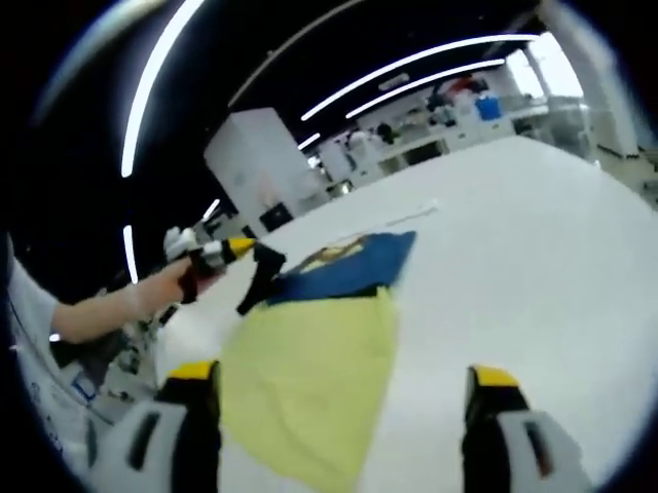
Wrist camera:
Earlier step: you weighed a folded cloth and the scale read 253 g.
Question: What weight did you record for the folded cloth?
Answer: 253 g

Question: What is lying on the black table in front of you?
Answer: The table is white, with cloths on it.

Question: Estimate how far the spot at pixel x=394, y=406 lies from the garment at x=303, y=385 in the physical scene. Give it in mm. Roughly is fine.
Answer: 110

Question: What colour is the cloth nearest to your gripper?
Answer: Yellow

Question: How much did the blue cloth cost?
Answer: I can't tell its price from the photo.

